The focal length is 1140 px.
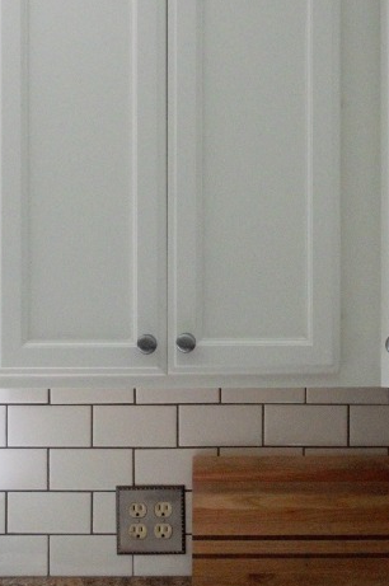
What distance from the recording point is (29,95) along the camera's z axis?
197cm

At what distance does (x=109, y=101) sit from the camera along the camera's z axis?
196cm

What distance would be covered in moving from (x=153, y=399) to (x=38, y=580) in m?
0.43

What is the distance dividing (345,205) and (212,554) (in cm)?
75

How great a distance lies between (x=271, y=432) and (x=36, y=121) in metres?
0.80

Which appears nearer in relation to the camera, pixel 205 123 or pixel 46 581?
pixel 205 123

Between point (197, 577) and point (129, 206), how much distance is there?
767 millimetres

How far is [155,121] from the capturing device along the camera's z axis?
6.40 ft

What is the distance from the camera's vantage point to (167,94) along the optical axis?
195 centimetres

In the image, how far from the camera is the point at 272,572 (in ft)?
7.34

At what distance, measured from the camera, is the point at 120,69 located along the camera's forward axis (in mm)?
1956

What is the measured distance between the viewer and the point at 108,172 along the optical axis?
196 cm

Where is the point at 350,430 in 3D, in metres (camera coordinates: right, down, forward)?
(0.32, 0.28, 2.30)

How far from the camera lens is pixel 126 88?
1956mm

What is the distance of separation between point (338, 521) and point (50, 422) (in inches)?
24.2

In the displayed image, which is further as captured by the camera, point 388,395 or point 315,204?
point 388,395

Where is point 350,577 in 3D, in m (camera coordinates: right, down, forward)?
(0.30, 0.56, 2.23)

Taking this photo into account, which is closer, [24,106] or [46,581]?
[24,106]

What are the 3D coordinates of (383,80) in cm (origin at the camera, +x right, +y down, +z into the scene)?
(33, -37, 195)

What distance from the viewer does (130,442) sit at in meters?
2.32

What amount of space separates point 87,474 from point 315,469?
0.47 metres
